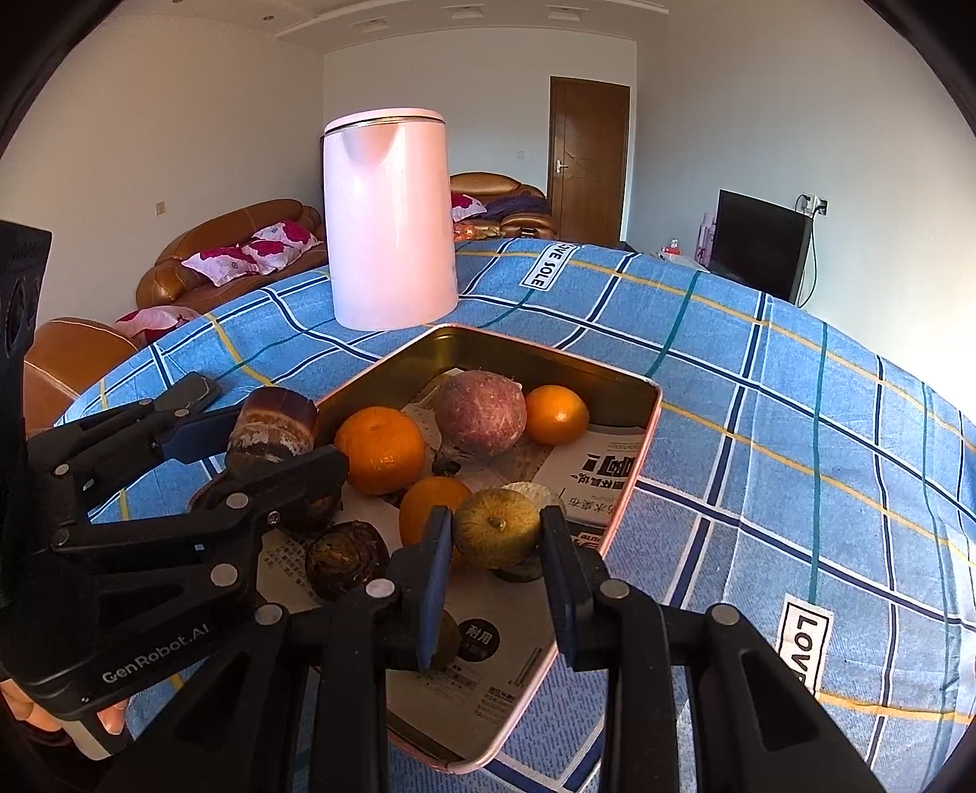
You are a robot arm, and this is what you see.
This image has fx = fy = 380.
The range from the camera to the round brown fruit seen at column 496, row 524 is 10.6cm.
A gripper closing on the round brown fruit seen at column 496, row 524 needs an opening of about 2.5cm.
